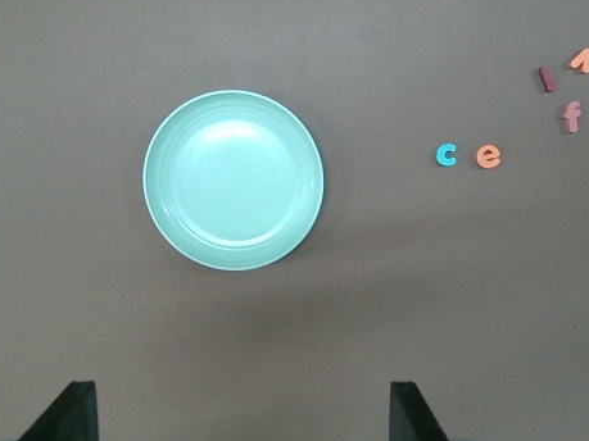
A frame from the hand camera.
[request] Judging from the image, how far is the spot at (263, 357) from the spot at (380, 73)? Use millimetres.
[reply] 354 millimetres
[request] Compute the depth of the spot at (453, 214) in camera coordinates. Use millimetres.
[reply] 568 millimetres
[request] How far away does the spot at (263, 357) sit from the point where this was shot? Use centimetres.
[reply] 60.1 centimetres
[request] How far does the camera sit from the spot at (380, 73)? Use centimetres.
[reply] 53.9 centimetres
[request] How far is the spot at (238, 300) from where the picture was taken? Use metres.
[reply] 0.588 metres
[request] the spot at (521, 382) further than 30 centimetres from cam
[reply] yes
